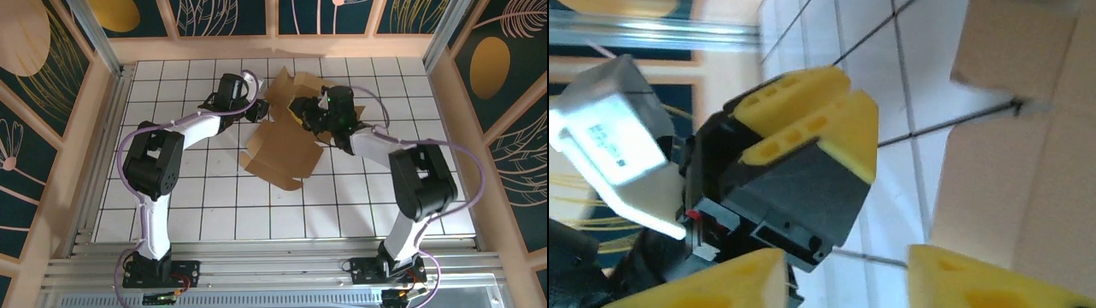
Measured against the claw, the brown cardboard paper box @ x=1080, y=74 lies right.
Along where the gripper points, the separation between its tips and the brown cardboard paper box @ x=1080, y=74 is 11.1 centimetres.
